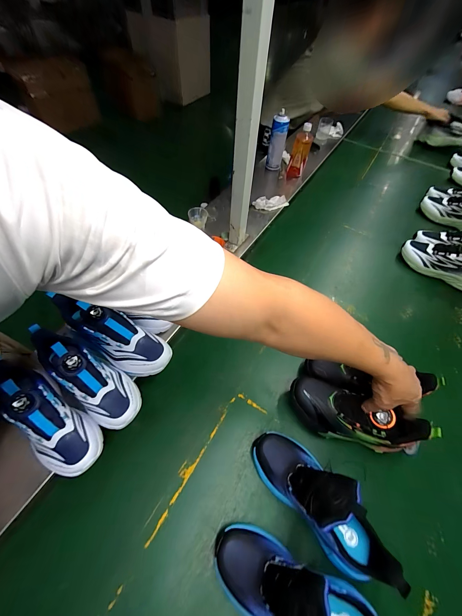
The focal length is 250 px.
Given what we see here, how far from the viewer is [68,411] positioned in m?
0.447

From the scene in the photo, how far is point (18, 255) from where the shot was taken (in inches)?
5.95

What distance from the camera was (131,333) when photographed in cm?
52.4

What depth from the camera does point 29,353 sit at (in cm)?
57.0

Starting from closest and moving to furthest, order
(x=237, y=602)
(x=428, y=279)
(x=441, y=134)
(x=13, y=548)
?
(x=237, y=602) < (x=13, y=548) < (x=428, y=279) < (x=441, y=134)

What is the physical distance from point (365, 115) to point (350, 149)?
0.373 meters

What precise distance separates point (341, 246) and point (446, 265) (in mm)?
308

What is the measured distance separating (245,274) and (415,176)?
158.3 cm

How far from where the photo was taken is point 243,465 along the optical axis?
495mm

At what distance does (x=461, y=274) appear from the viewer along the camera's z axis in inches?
29.77

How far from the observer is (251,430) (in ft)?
1.744

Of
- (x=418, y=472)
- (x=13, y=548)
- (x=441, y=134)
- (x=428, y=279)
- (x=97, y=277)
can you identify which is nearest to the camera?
(x=97, y=277)

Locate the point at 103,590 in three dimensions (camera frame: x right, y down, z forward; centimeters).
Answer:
(-19.9, 44.4, 39.4)

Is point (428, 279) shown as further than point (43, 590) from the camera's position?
Yes

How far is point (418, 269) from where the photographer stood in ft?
2.675

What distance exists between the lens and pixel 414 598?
407mm

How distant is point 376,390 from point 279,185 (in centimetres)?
92.4

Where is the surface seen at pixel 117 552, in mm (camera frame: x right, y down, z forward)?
(-193, 417, 428)

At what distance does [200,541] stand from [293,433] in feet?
0.824

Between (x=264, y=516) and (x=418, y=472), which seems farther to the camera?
(x=418, y=472)

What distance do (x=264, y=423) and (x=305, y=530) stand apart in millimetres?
183

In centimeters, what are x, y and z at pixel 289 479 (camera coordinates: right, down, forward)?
(10.0, 29.3, 42.9)

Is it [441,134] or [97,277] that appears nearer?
[97,277]
